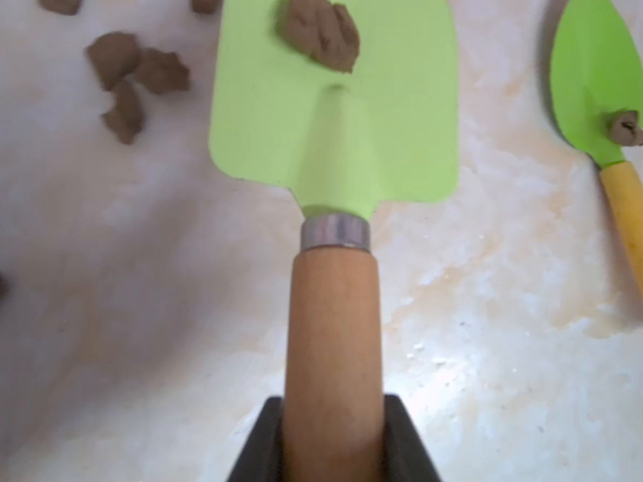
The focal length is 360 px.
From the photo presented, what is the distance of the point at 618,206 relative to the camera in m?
0.21

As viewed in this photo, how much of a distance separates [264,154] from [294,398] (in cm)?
5.9

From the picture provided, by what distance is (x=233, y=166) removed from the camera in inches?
4.02

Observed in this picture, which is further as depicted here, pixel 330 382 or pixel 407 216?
pixel 407 216

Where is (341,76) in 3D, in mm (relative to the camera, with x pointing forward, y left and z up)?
(106, -6, 47)

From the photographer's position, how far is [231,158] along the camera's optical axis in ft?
0.34

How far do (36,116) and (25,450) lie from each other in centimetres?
14.7

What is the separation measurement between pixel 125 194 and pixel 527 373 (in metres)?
0.24

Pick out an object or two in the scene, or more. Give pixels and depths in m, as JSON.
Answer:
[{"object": "wooden-handled trowel", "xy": [339, 125], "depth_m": 0.102}]

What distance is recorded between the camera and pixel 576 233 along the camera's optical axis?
221 mm

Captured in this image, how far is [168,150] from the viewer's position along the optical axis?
0.19 meters

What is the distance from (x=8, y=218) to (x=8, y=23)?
96 mm

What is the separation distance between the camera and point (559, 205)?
0.724ft

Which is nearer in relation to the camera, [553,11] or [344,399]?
[344,399]

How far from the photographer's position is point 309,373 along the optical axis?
0.08m

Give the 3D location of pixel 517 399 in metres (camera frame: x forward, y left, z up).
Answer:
(0.208, -0.109, -0.082)

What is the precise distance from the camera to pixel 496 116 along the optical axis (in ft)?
0.72

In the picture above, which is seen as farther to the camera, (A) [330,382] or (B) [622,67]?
(B) [622,67]
